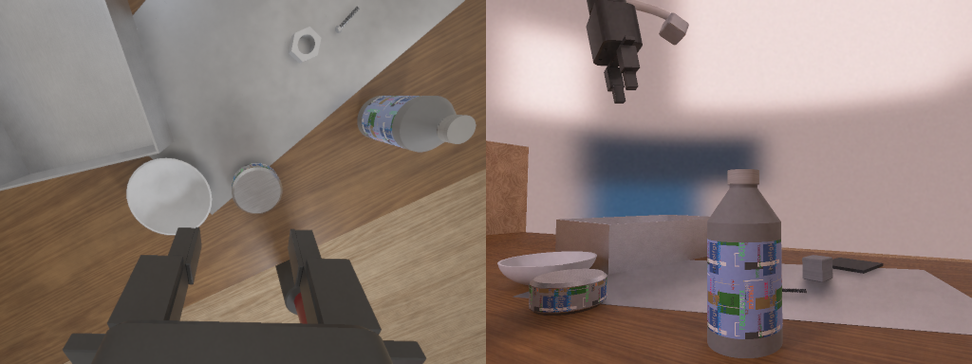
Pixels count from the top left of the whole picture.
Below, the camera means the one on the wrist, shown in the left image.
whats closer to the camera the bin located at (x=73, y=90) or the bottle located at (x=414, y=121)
the bottle

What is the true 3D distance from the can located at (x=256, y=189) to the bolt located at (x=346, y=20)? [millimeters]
277 millimetres

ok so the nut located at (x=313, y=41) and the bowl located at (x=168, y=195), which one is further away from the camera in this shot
the bowl

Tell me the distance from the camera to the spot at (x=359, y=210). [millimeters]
456 millimetres

